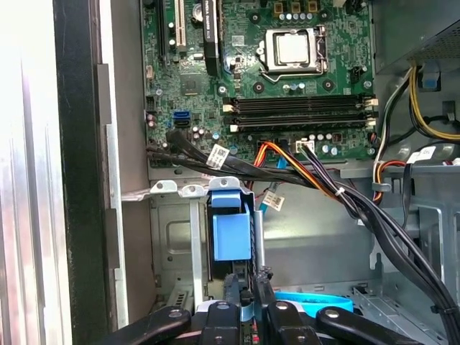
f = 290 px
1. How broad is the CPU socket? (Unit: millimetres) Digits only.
50
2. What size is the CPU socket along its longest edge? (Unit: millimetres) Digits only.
74
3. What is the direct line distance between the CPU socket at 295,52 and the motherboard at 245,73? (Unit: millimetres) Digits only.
57
